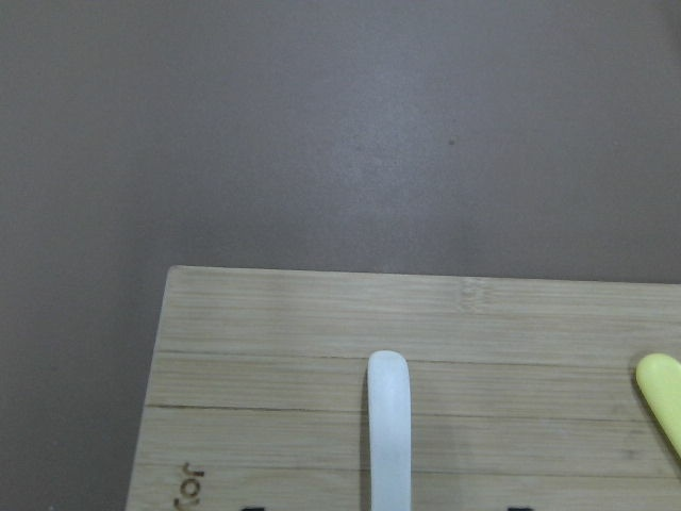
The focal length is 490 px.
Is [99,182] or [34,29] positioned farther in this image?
[34,29]

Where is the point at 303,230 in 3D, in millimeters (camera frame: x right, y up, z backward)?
(-20, 12, -257)

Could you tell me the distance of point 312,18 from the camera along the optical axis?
0.316 metres

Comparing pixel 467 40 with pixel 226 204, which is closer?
pixel 226 204

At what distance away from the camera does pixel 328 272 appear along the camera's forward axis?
0.762ft

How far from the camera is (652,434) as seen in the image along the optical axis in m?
0.209

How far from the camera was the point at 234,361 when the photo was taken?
213 mm

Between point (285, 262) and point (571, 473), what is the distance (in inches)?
6.19

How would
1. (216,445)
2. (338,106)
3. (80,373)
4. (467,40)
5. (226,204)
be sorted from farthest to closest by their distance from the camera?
1. (467,40)
2. (338,106)
3. (226,204)
4. (80,373)
5. (216,445)

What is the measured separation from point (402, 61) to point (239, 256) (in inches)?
6.34

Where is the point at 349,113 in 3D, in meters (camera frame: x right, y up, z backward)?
(0.005, 0.082, -0.288)

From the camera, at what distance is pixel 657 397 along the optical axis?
0.209 m

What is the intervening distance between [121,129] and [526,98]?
238 mm

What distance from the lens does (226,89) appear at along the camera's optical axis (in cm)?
29.1

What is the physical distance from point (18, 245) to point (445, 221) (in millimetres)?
218

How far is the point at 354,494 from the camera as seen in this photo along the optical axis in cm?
19.4

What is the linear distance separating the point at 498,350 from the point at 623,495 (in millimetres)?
74

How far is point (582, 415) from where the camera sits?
21.1 cm

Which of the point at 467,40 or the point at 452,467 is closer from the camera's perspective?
the point at 452,467

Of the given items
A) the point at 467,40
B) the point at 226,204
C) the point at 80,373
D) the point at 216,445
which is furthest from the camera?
the point at 467,40

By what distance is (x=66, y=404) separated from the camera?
217mm

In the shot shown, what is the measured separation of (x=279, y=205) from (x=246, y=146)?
0.042m

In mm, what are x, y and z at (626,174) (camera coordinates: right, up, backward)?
(163, 46, -282)
